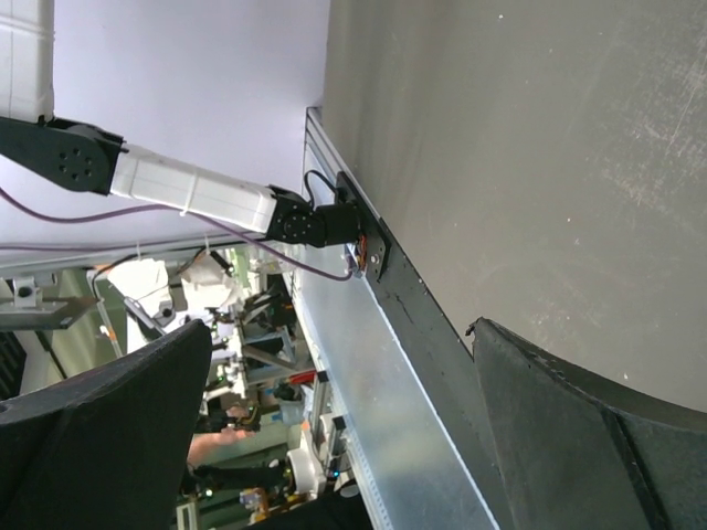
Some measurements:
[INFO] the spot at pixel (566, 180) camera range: 12 in.
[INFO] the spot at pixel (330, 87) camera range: 28 in.
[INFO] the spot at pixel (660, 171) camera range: 9 in.
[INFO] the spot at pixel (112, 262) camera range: 37 in.
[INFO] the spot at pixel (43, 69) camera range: 17 in.
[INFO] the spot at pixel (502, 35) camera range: 13 in.
